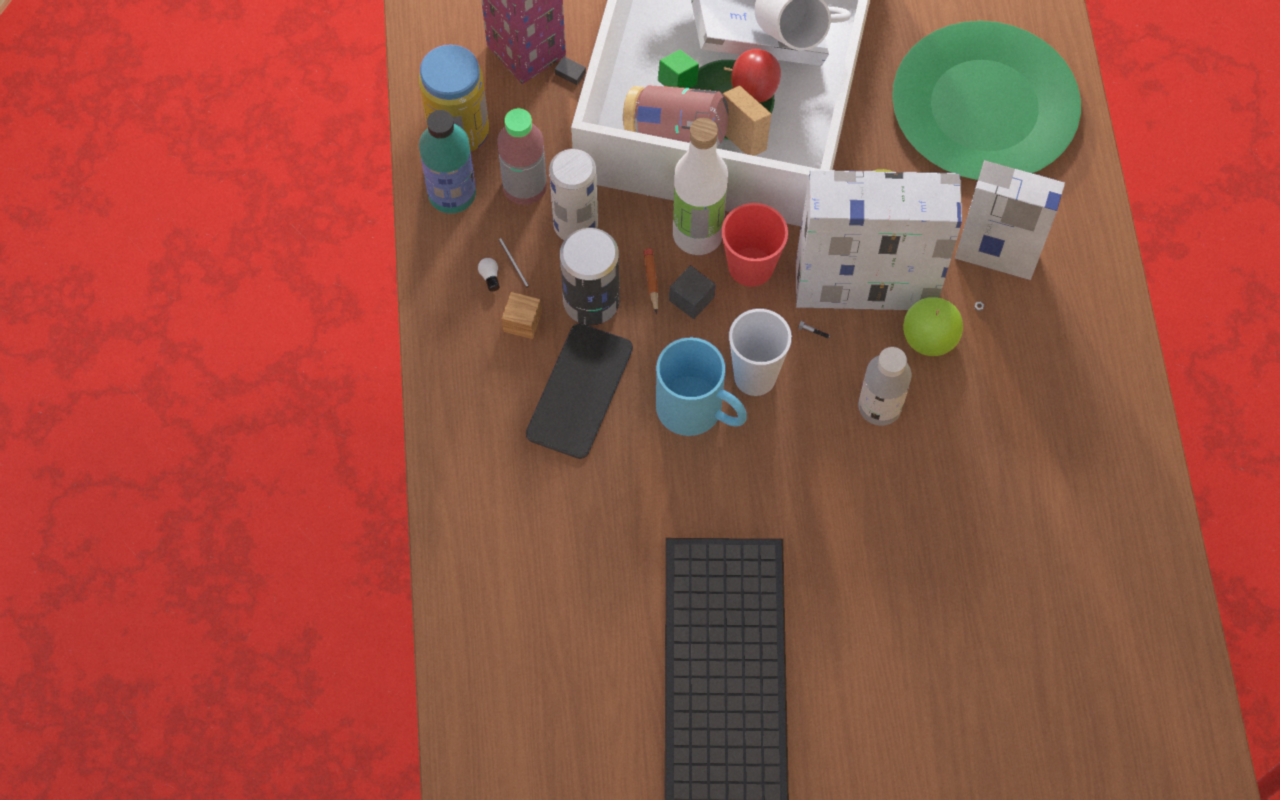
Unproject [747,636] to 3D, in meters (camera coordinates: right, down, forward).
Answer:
(0.116, 0.255, 2.162)

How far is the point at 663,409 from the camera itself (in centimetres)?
224.5

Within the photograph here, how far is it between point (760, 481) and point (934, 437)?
20.6 cm

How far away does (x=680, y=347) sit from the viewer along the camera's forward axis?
2228mm

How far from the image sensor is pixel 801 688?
2.156 m

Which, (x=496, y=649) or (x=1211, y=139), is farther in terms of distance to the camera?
(x=1211, y=139)

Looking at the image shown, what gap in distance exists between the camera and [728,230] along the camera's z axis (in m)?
2.313

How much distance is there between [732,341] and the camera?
2208mm

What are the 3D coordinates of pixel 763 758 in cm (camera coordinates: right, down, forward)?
(13.0, 37.8, 211.1)

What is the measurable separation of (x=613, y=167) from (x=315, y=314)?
112.6 cm

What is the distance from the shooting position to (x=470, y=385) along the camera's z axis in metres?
2.303

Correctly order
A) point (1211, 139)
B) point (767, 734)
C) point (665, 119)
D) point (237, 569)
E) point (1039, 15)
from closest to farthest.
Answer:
1. point (767, 734)
2. point (665, 119)
3. point (1039, 15)
4. point (237, 569)
5. point (1211, 139)

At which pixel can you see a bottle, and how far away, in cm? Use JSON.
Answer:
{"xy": [885, 387], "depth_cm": 219.9}

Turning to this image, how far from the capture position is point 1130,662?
2.168 meters

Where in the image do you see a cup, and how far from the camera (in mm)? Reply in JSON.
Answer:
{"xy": [753, 242], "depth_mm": 2364}

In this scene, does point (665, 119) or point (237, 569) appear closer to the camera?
point (665, 119)

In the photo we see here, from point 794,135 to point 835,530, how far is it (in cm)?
51.2

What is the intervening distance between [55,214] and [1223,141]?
202.8 centimetres

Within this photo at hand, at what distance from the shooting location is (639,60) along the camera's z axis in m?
2.481
